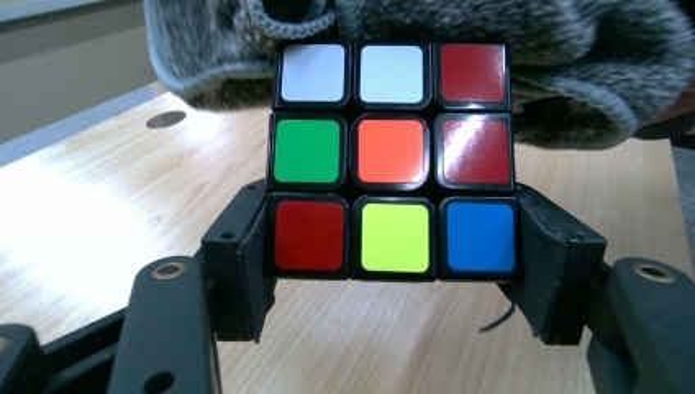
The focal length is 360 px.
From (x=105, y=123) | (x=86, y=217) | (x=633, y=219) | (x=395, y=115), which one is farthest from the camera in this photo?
(x=105, y=123)

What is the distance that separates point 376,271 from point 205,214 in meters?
0.235

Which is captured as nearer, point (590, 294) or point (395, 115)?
point (590, 294)

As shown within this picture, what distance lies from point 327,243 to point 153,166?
331mm

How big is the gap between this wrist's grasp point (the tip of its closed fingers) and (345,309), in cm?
11.0

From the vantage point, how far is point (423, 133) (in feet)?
0.293

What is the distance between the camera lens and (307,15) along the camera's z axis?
0.094m

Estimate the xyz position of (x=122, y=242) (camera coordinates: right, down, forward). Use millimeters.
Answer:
(-171, 35, 269)

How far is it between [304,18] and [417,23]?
0.031 m

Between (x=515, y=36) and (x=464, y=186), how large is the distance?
0.149ft

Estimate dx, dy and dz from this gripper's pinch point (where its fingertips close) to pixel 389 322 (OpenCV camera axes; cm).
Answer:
(1.3, 6.3, 8.3)

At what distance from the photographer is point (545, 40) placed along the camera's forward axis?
0.105m

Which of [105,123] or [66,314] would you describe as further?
[105,123]

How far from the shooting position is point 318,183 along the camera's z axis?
0.089m

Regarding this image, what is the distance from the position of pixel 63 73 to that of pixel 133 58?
0.935ft

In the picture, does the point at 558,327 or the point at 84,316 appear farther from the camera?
the point at 84,316

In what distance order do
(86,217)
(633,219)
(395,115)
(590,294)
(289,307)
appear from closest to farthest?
(590,294)
(395,115)
(289,307)
(633,219)
(86,217)

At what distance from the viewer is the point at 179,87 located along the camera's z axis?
13.0cm

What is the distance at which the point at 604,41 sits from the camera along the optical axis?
106mm

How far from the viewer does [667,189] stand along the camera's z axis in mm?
259

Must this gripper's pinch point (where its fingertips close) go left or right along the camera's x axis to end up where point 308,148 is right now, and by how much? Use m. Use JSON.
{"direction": "left", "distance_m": 0.020}

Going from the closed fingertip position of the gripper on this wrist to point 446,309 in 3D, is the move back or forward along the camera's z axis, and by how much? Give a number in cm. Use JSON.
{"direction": "forward", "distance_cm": 8.6}

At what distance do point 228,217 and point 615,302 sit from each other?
0.078m

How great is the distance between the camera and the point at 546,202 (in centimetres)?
8.7

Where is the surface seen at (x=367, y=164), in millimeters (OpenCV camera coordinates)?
(6, -8, 89)

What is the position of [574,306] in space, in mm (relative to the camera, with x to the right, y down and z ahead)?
(48, 23, 73)

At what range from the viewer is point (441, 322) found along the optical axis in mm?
192
